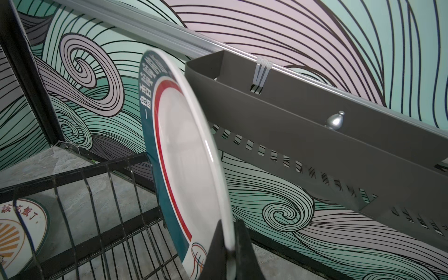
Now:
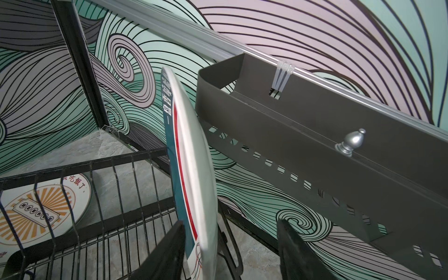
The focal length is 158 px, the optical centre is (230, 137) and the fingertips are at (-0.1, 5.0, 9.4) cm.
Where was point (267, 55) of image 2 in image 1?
[246, 53]
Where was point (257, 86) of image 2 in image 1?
[240, 82]
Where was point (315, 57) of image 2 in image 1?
[289, 54]
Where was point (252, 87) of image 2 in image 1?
[234, 83]
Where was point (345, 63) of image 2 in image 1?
[315, 59]
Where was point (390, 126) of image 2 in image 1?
[356, 110]
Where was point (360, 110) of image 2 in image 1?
[331, 98]
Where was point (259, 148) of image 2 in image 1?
[253, 136]
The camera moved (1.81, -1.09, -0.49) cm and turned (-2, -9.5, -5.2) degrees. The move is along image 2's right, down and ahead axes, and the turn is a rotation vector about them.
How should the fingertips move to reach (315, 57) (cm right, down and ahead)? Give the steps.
In image 1: (289, 54)
Lens distortion: small
Without the rotation = (289, 54) rotated by (2, 9.5, 5.2) degrees = (331, 47)
Parallax in x = 331 - 315 = 16 px
Pixels from centre = 331 - 230 = 101 px
Depth = (focal length × move right - pixels from centre × move ahead) / parallax = (158 × 1.81 - 101 × (-0.49)) / 16 = (285.98 - (-49.49)) / 16 = 335.47 / 16 = 21.0 cm
Right of the camera ≈ 11.4 cm
Down from the camera ≈ -10.0 cm
From the fingertips = (right, down, depth) - fingertips = (11.4, -10.0, 21.0) - (-0.1, 5.0, 9.4) = (11.5, -15.0, 11.6) cm
If I closed now, would that point be between the fingertips? no
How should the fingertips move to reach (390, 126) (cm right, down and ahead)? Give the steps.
In image 1: (356, 110)
Lens distortion: small
Without the rotation = (356, 110) rotated by (2, 9.5, 5.2) degrees = (410, 114)
Parallax in x = 410 - 390 = 20 px
Pixels from centre = 410 - 230 = 180 px
Depth = (focal length × move right - pixels from centre × move ahead) / parallax = (158 × 1.81 - 180 × (-0.49)) / 20 = (285.98 - (-88.2)) / 20 = 374.18 / 20 = 18.7 cm
Right of the camera = (x - centre x) × depth / focal length = (390 - 230) × 18.7 / 158 = 18.9 cm
Down from the camera = (y - centre y) × depth / focal length = (126 - 137) × 18.7 / 158 = -1.3 cm
From the fingertips = (right, down, depth) - fingertips = (18.9, -1.3, 18.7) - (-0.1, 5.0, 9.4) = (19.0, -6.3, 9.3) cm
If I closed now, would that point be between the fingertips? no
